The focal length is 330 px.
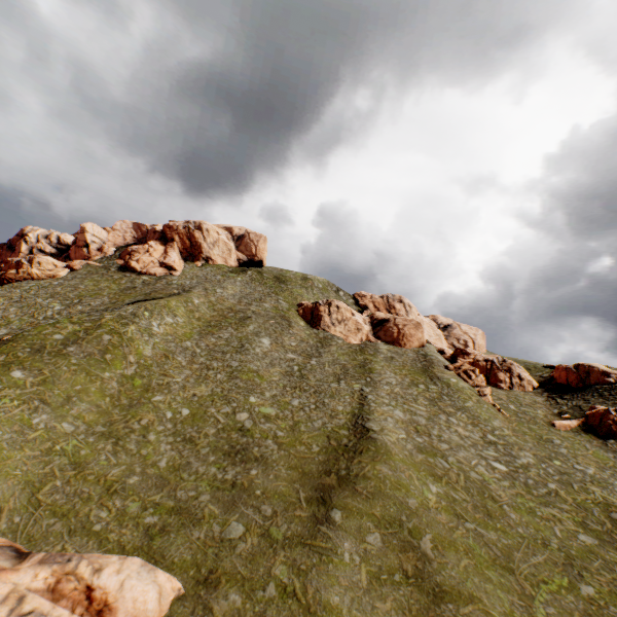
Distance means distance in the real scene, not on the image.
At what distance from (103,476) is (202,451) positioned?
710cm

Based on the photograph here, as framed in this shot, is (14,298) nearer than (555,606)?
No

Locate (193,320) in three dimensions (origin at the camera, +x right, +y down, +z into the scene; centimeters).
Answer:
(-1804, 196, 5218)

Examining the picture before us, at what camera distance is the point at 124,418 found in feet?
99.4

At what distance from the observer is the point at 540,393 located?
50216mm

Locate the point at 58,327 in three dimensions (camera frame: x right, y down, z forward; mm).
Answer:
(-28851, 2265, 38358)

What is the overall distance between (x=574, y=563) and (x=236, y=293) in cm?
6059

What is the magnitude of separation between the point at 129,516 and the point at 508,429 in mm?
38210

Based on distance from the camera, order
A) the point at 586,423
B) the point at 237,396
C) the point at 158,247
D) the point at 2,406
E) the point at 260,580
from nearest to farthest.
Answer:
the point at 260,580
the point at 2,406
the point at 237,396
the point at 586,423
the point at 158,247

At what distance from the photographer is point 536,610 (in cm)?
1752

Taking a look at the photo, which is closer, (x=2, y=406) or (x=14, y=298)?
(x=2, y=406)

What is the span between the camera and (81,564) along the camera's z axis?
15757 mm

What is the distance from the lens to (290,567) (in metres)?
18.3

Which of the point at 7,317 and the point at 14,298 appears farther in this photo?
the point at 14,298

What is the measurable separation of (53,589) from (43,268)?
63.7 m

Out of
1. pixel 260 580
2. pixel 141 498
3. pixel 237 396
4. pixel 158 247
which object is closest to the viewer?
pixel 260 580

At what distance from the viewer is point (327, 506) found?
2258cm

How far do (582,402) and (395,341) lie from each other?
26.8 metres

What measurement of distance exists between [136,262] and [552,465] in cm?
7676

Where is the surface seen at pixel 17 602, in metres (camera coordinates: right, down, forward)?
(-12.31, 12.48, 14.11)

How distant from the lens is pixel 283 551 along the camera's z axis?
1928 centimetres

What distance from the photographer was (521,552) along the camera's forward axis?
21.1 metres

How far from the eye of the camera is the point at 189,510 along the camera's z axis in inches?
874
